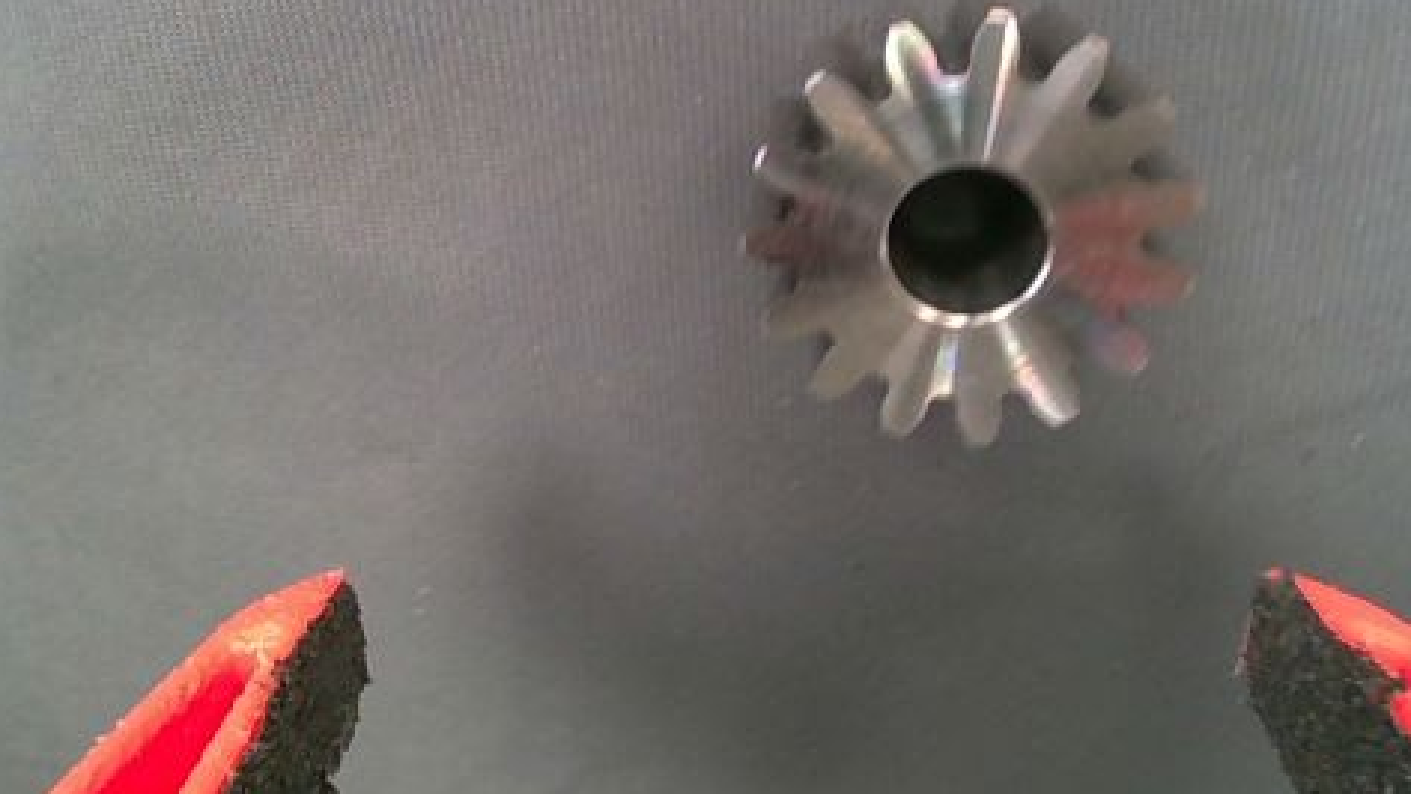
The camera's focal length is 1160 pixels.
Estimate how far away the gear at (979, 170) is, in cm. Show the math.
True size ~ 3.8 cm
Edge pixels: (953, 408), (997, 11)
Apparent size = sqrt((997 - 953)**2 + (408 - 11)**2) = 399 px
Depth = focal length * true size / apparent size = 1160 * 3.8 / 399 = 11.0 cm
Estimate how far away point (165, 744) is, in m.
0.07
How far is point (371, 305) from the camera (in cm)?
14.5
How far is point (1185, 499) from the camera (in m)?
0.14
